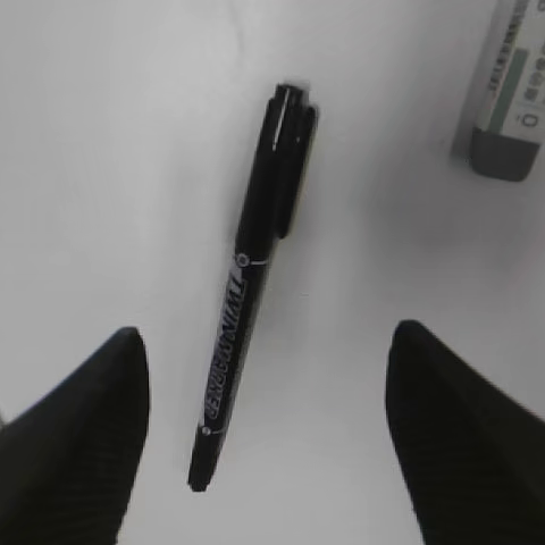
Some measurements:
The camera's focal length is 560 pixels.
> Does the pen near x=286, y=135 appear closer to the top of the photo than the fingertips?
yes
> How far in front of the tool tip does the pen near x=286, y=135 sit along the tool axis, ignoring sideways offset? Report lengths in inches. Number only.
1.8
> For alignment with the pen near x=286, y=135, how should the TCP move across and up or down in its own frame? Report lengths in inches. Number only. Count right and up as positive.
(0.2, 1.6)
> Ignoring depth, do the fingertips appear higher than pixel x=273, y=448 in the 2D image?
yes
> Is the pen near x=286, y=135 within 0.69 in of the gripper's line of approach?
no
